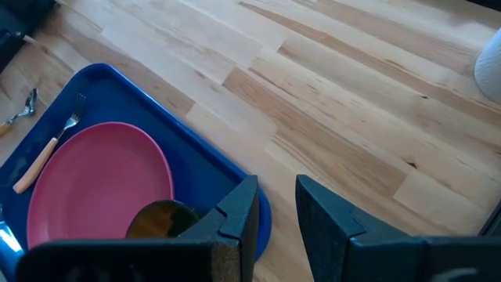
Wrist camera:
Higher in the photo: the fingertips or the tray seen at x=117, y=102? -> The tray seen at x=117, y=102.
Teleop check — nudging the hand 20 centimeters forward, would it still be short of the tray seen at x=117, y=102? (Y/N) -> Y.
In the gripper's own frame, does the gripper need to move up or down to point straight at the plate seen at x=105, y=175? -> Down.
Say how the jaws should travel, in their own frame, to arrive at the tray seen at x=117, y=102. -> Left by 25.7 centimeters, down by 3.8 centimeters, forward by 35.4 centimeters.
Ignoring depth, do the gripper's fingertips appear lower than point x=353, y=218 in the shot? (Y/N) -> N.
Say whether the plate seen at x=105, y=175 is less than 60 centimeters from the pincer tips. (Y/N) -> Y.
